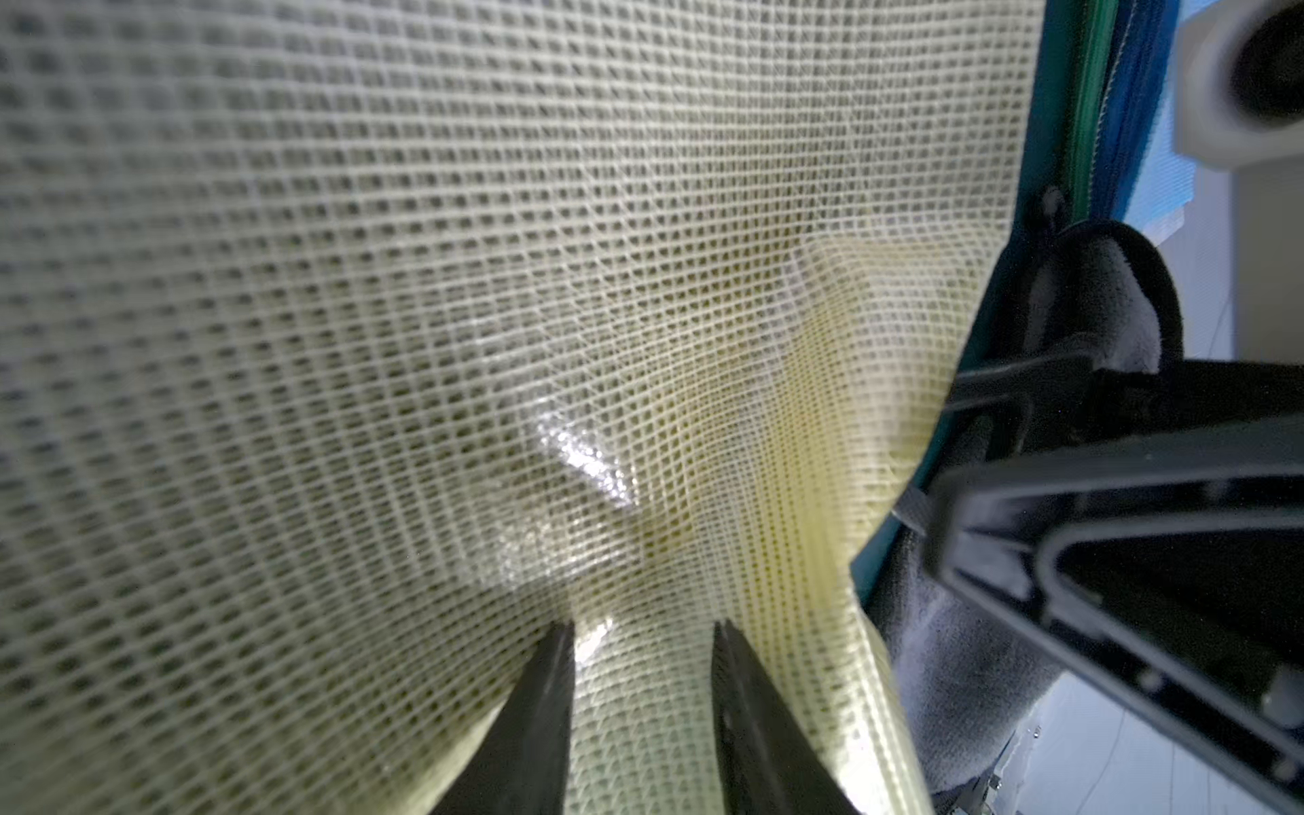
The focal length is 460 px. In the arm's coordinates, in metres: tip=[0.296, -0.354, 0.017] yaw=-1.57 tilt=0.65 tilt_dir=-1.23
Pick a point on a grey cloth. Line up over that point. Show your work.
Grey cloth: at (975, 674)
Where the gripper would land: (622, 626)
Error right in the picture: about 0.168 m
Error up in the picture: about -0.091 m
Picture right, in the arm's axes = (cos(yaw), sin(yaw)) = (cos(-1.57), sin(-1.57)) = (0.001, -1.000)
Picture up, in the arm's axes = (-sin(yaw), cos(yaw)) = (1.000, 0.001)
Move = error right * picture right + error up * picture up = 0.168 * (0.001, -1.000) + (-0.091) * (1.000, 0.001) = (-0.091, -0.168) m
New position = tip + move = (0.296, -0.354) + (-0.091, -0.168) = (0.205, -0.522) m
Distance to move = sqrt((-0.091)^2 + (-0.168)^2) = 0.191 m
Lined up before the move (within 0.02 m)? 0.191 >= 0.02, so no
